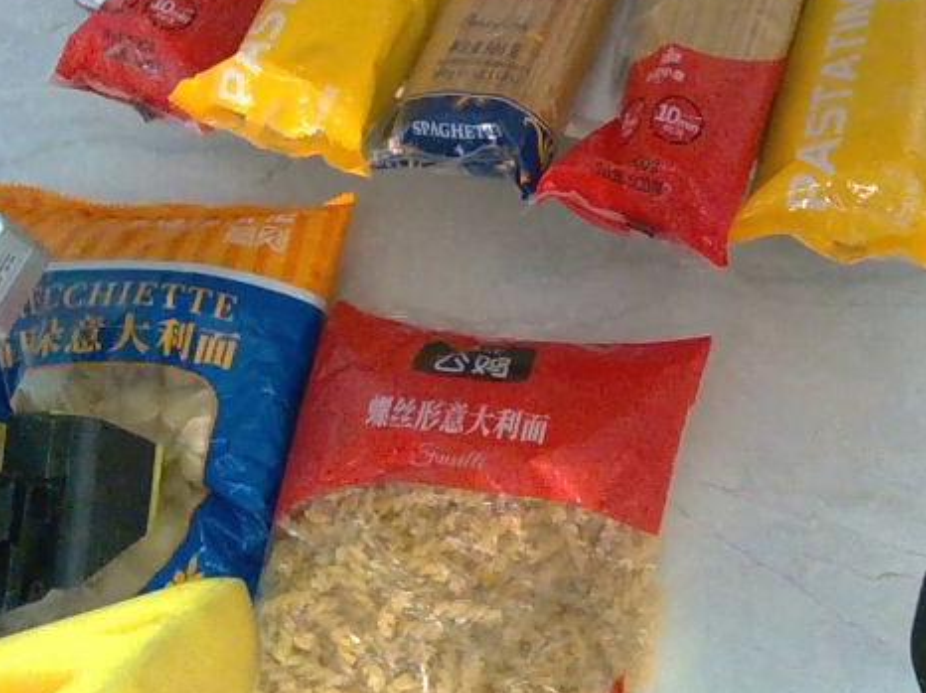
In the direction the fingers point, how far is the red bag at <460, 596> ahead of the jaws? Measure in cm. 15.1 centimetres
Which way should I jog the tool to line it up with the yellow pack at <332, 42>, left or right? left
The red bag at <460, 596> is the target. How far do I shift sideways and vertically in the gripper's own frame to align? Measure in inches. 1.8 inches to the left and 5.9 inches down
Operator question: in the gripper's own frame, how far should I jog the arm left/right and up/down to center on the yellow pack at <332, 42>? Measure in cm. 10.4 centimetres to the left and 3.3 centimetres up
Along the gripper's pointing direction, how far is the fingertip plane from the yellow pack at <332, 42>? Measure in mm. 279 millimetres
